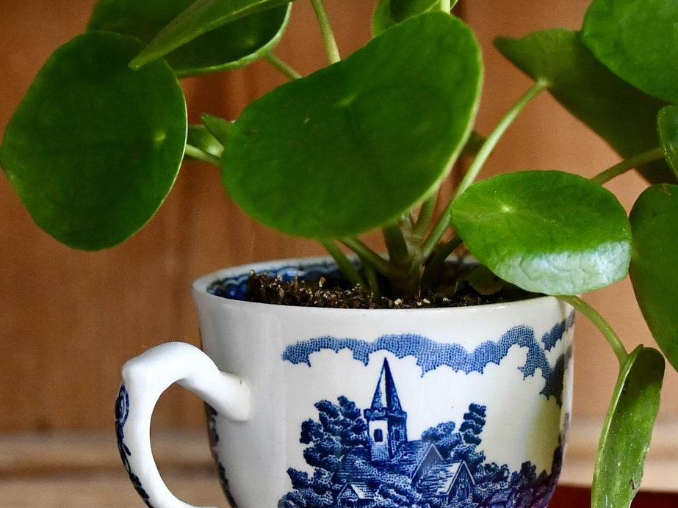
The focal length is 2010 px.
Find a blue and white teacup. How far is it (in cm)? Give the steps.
Position in the image: (365, 443)
Opposite edges: (117, 414), (560, 465)
Size in the image = √((560 - 117)² + (465 - 414)²) = 446 px
Actual size ≈ 9.9 cm
Distance = focal length × actual size / size in the image = 2010 × 9.9 / 446 = 44.6 cm
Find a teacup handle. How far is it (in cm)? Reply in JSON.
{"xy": [142, 456], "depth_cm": 43.4}
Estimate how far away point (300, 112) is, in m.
0.402
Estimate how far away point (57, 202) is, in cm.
44.2
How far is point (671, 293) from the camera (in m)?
0.437
